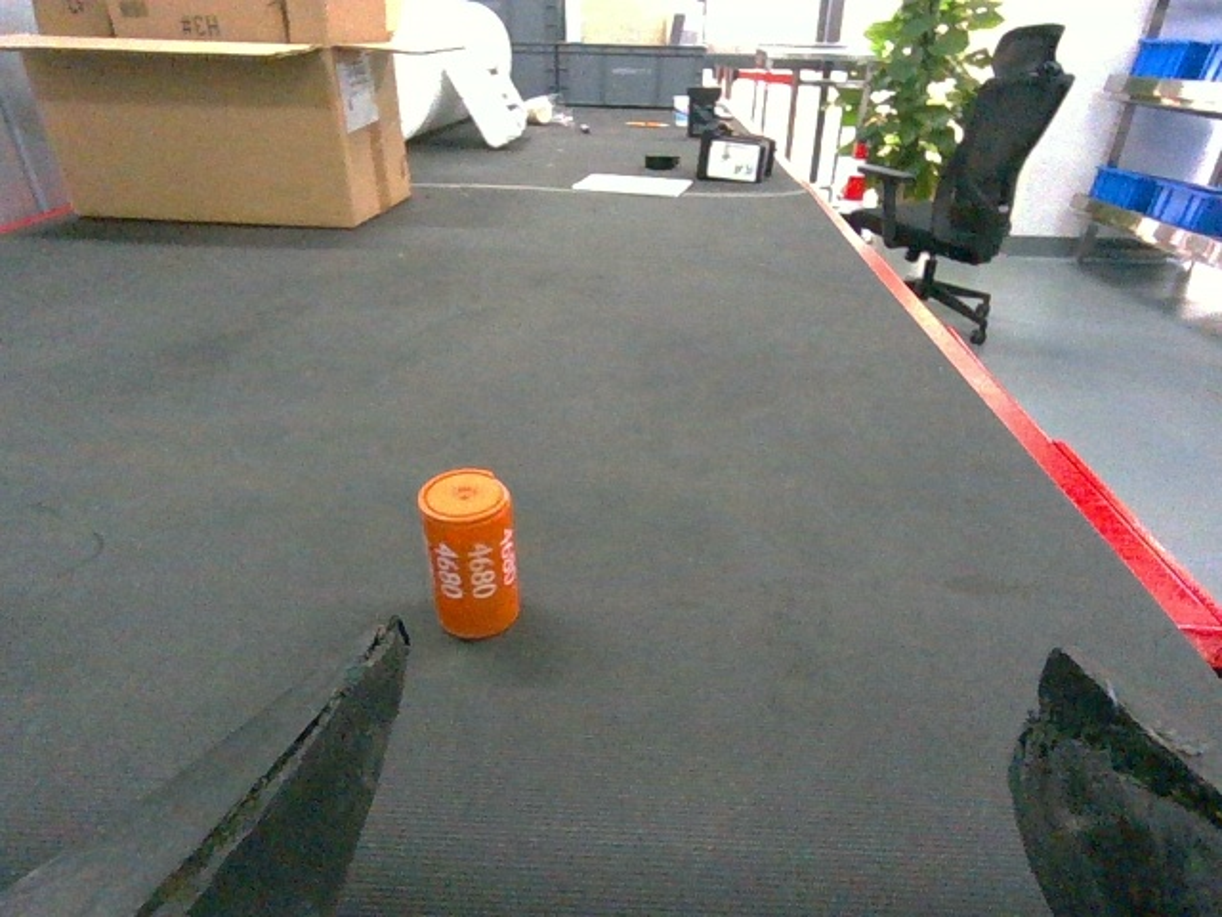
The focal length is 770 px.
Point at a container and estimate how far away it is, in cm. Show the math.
Pixel: (464, 505)
Opposite edges: (458, 469), (487, 636)
Span in the image = sqrt((487 - 458)^2 + (636 - 469)^2) = 169 px
Physical span ≈ 9.0 cm
Depth = focal length * physical span / span in the image = 770 * 9.0 / 169 = 41.0 cm
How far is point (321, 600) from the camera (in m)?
0.43
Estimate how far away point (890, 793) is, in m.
0.34
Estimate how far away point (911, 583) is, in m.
0.46
